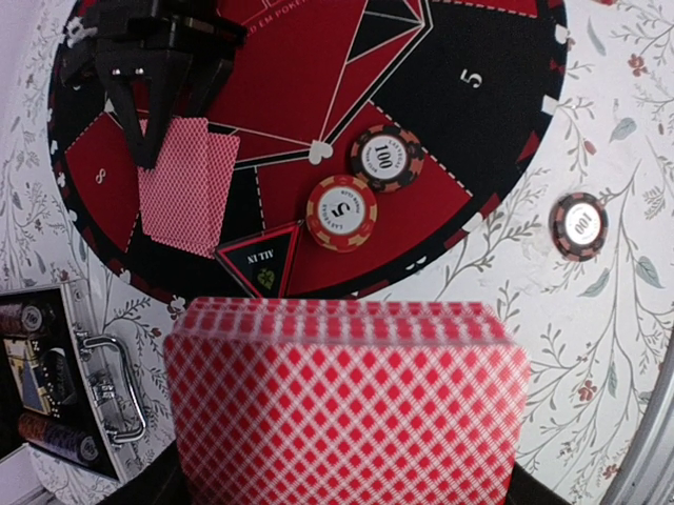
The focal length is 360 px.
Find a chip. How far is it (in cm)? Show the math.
Pixel: (342, 204)
Edges: (341, 175), (341, 251)
Size in the image = 251 - 175 = 76 px
True size ≈ 4.3 cm
Distance from the camera = focal length · true size / size in the image = 360 · 4.3 / 76 = 20.4 cm
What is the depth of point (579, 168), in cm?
19.0
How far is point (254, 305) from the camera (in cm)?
6.7
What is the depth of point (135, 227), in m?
0.260
